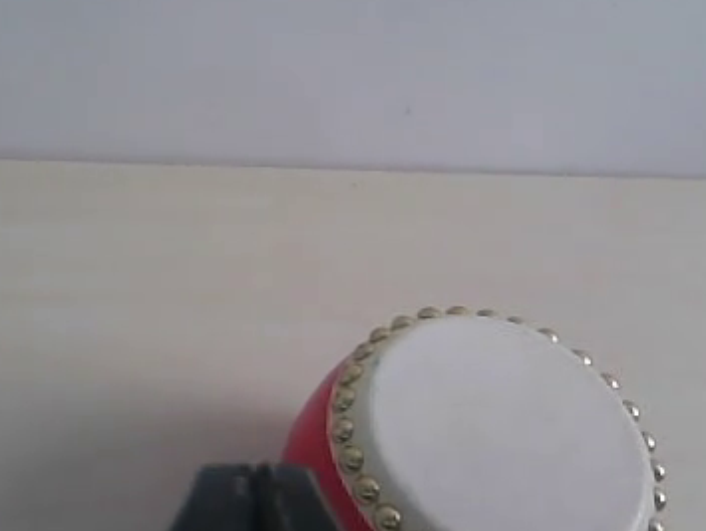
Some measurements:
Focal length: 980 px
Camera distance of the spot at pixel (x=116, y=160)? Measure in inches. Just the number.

22.1

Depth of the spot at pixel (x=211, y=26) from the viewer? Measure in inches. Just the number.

20.0

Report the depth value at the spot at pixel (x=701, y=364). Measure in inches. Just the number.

22.4

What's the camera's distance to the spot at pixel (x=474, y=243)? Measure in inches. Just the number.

23.4

